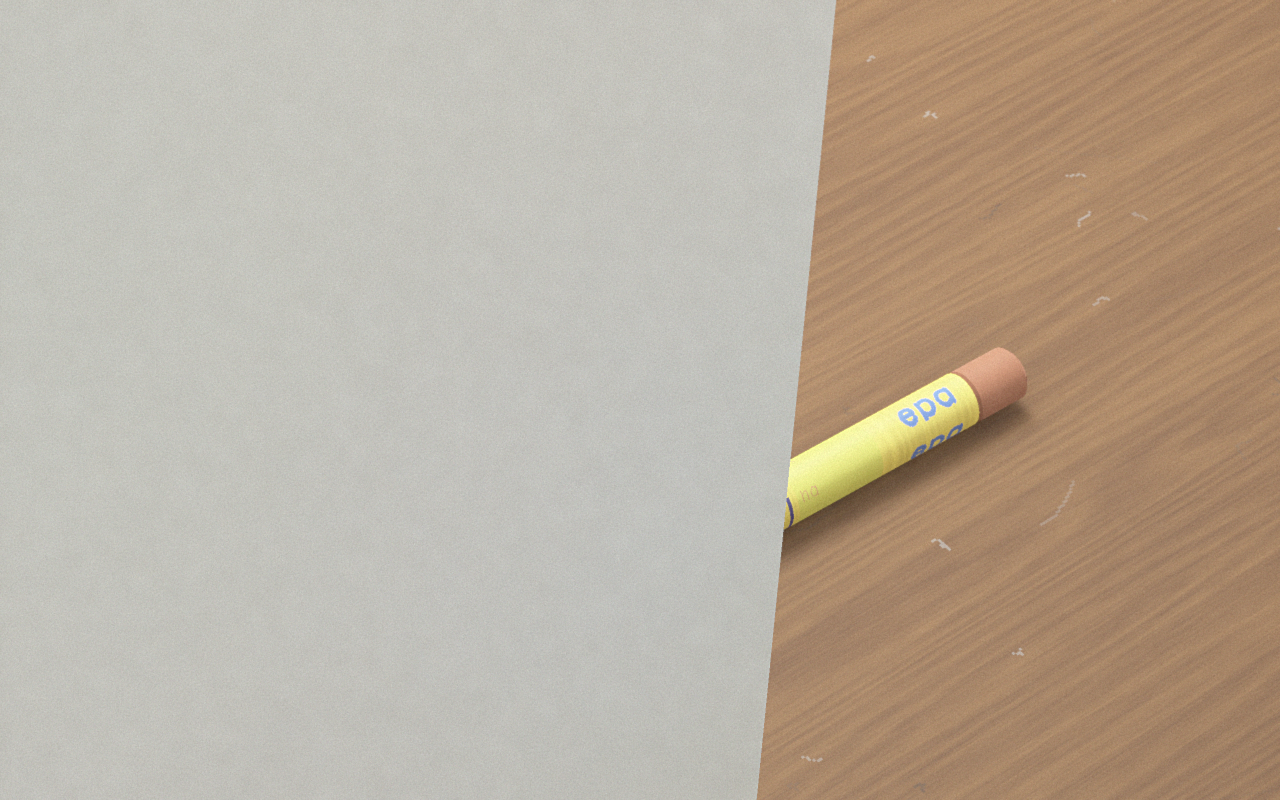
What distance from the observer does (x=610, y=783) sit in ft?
1.787

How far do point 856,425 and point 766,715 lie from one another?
70 mm

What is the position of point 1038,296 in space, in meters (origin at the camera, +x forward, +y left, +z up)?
(0.823, -0.083, 0.022)

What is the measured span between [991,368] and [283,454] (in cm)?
37.7

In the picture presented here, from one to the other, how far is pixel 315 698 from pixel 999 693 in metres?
0.301

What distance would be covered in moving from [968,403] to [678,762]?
0.784ft

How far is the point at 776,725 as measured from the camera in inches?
29.01

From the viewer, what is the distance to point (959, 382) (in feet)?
2.582

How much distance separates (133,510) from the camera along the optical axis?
0.411 m

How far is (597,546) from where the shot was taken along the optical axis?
1.654 feet

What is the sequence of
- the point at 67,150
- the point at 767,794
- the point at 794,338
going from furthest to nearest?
the point at 767,794, the point at 794,338, the point at 67,150

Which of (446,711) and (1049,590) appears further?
(1049,590)

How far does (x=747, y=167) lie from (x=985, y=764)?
270 mm

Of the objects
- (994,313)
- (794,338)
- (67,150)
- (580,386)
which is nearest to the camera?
(67,150)

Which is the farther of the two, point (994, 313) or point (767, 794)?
point (994, 313)

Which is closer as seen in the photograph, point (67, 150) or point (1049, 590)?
point (67, 150)

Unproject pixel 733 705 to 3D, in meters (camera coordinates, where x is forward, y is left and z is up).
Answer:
(0.566, -0.013, -0.044)

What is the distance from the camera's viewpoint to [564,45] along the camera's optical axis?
435 mm

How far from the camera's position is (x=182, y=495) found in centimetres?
41.7

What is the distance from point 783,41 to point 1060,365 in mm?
341

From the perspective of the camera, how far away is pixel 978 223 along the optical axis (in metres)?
0.838

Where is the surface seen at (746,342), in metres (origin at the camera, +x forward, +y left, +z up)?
(0.509, -0.014, 0.007)

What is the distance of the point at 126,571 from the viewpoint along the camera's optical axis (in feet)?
1.364
